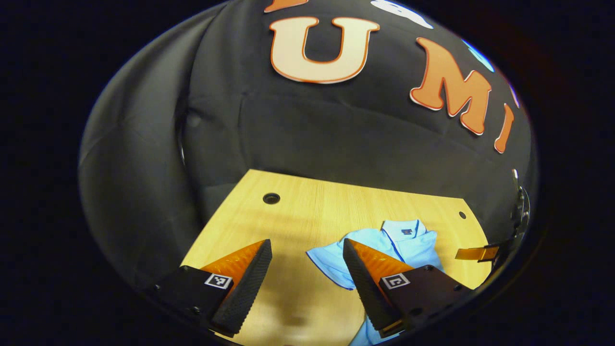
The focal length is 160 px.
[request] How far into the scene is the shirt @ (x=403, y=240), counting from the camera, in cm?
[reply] 35.5 cm
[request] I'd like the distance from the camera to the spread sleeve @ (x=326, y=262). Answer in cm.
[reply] 30.6 cm
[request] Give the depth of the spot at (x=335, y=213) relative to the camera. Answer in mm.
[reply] 459 mm
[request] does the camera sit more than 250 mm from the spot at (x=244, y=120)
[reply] yes
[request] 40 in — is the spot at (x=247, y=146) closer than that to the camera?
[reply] yes
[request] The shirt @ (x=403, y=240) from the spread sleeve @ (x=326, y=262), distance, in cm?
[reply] 24.5 cm
